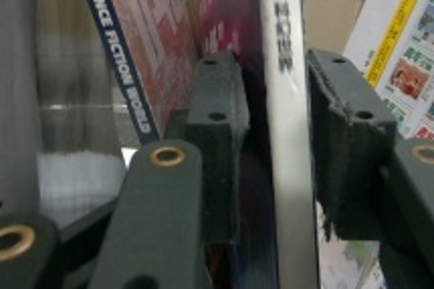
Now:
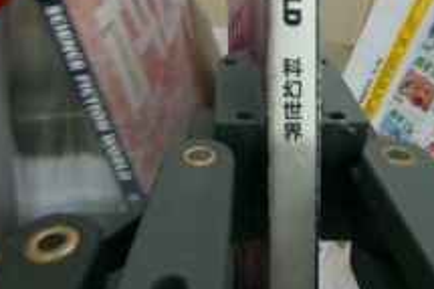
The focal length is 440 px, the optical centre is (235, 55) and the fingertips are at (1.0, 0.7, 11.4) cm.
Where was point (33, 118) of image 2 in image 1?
[49, 105]
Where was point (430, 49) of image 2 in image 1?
[420, 40]
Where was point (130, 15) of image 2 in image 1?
out of view
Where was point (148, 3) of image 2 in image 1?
out of view
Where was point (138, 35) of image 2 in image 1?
[154, 6]
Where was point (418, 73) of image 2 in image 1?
[408, 63]
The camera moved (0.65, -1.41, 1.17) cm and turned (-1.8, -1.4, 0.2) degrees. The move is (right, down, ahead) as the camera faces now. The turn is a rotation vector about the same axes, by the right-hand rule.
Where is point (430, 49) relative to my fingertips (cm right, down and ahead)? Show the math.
Same point in image 1: (420, 40)
Lens distortion: small
With the camera's turn undone = (420, 40) rotated by (1.8, 1.4, -0.2) degrees = (433, 25)
Shift in y = 25 - 49 = -24 px
Pixels from centre = 25 - 55 = -30 px
Depth = (focal length * move down - pixels from centre * move ahead) / shift = (440 * (-1.41) - (-30) * 1.17) / (-24) = (-620.4 - (-35.1)) / (-24) = -585.3 / (-24) = 24.4 cm
Right of the camera = (x - centre x) * depth / focal length = (430 - 235) * 24.4 / 440 = 10.8 cm
Down from the camera = (y - centre y) * depth / focal length = (49 - 55) * 24.4 / 440 = -0.3 cm
Offset = (right, down, depth) - fingertips = (10.8, -0.3, 24.4) - (1.0, 0.7, 11.4) = (9.8, -1.0, 13.0) cm
If I closed now, would that point be between the fingertips? no
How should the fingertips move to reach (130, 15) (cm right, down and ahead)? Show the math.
Same point in image 1: out of view, so can't triangulate
Depth ≈ 11.1 cm
Right of the camera = (x - centre x) * depth / focal length = (130 - 235) * 11.1 / 440 = -2.6 cm
Down from the camera = (y - centre y) * depth / focal length = (15 - 55) * 11.1 / 440 = -1.0 cm
Offset = (right, down, depth) - fingertips = (-2.6, -1.0, 11.1) - (1.0, 0.7, 11.4) = (-3.6, -1.7, -0.3) cm
If I closed now, would that point be between the fingertips? maybe
